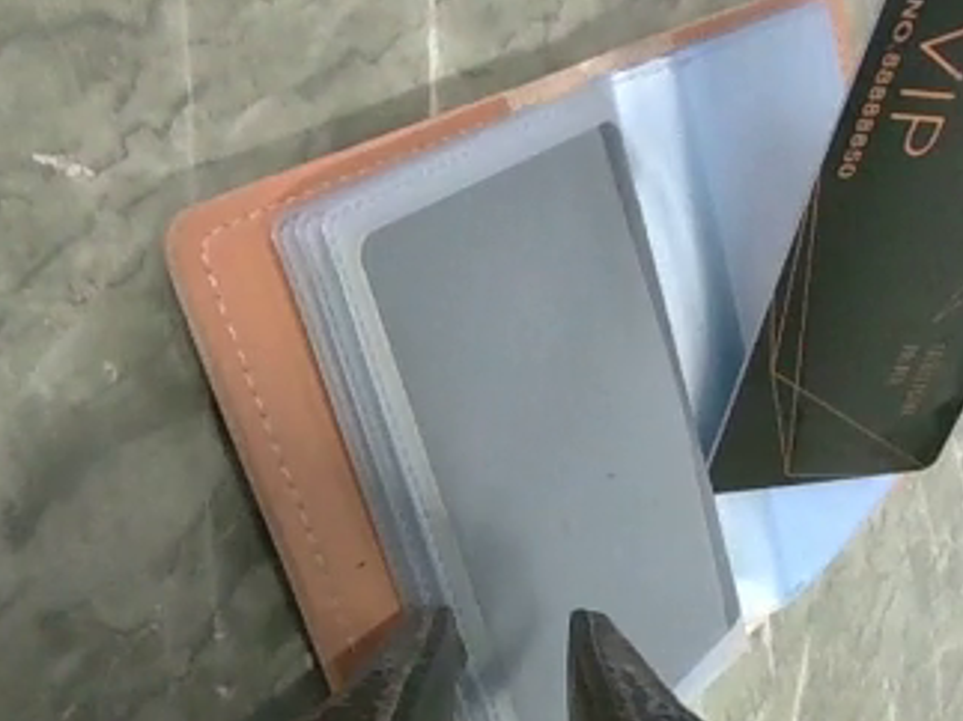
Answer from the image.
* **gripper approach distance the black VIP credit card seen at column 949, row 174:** 0.064 metres
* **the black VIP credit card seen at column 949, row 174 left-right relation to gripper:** Right
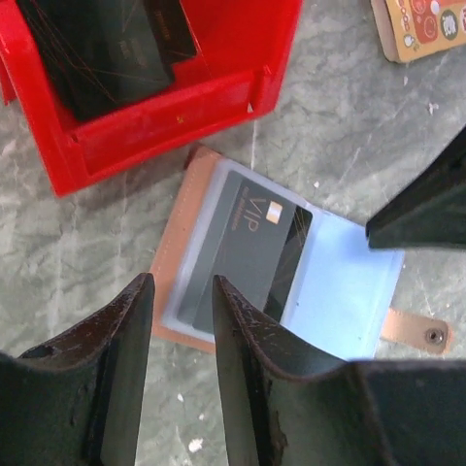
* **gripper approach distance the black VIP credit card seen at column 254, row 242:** 0.052 metres
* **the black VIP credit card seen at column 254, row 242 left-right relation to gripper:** Right
